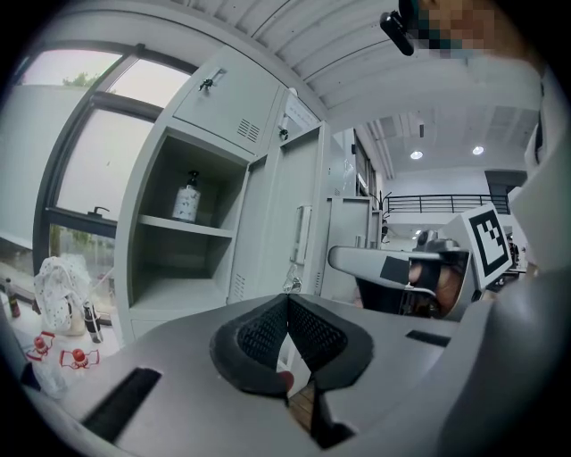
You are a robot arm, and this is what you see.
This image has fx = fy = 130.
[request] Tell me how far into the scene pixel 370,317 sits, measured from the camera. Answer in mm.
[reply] around 63 mm
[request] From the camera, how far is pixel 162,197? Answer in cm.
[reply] around 43.2 cm
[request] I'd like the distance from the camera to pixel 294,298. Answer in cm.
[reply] around 9.8 cm
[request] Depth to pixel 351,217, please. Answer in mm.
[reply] around 499 mm
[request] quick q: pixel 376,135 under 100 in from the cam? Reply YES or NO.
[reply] NO
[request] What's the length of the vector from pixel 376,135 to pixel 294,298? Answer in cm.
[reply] around 579.1 cm
